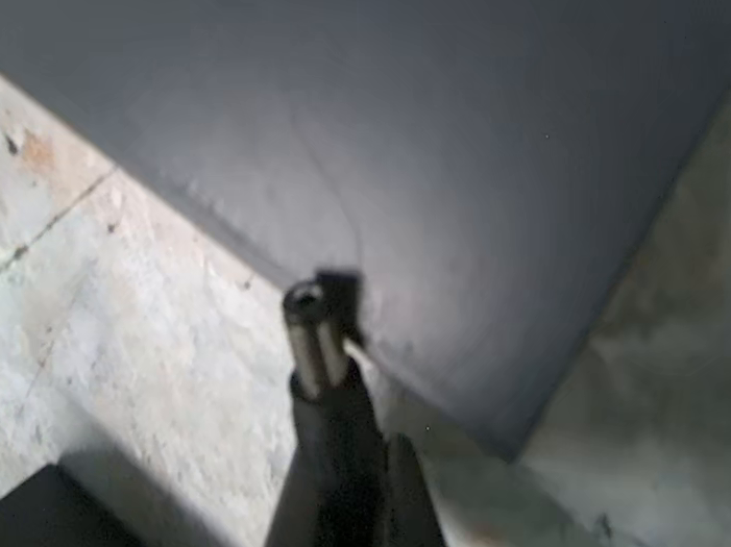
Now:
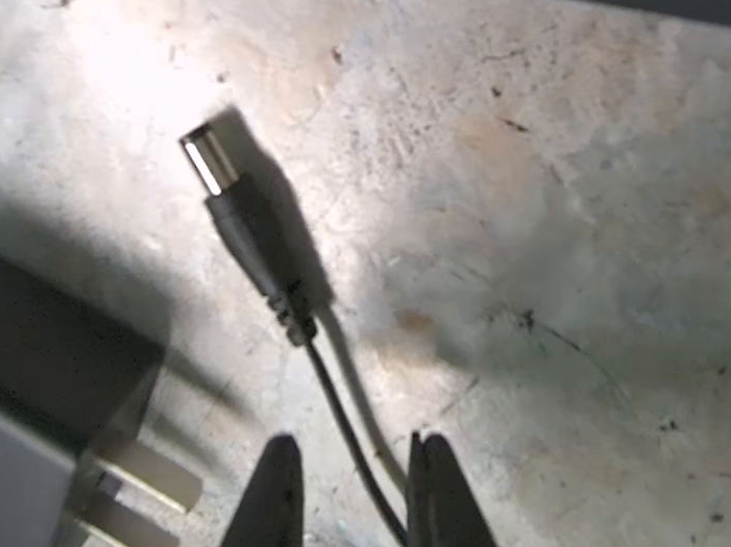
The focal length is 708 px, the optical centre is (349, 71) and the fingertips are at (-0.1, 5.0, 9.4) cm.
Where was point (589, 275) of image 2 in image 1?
[662, 468]
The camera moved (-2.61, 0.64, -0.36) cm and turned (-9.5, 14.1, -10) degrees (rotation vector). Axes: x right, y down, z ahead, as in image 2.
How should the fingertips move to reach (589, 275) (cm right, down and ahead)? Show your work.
Same point in image 1: (662, 468)
Lens distortion: small
With the camera's turn undone = (662, 468) rotated by (9.5, -14.1, 10) degrees = (403, 335)
Disparity in x = 403 - 589 = -186 px
Pixels from centre = 403 - 349 = 54 px
Depth = (focal length * move right - pixels from centre * move ahead) / disparity = (708 * (-2.61) - 54 * (-0.36)) / (-186) = (-1847.88 - (-19.44)) / (-186) = -1828.44 / (-186) = 9.8 cm
Right of the camera = (x - centre x) * depth / focal length = (589 - 349) * 9.8 / 708 = 3.3 cm
Down from the camera = (y - centre y) * depth / focal length = (275 - 71) * 9.8 / 708 = 2.8 cm
Offset = (right, down, depth) - fingertips = (3.3, 2.8, 9.8) - (-0.1, 5.0, 9.4) = (3.4, -2.2, 0.4) cm
If I closed now, would that point be between the fingertips? no
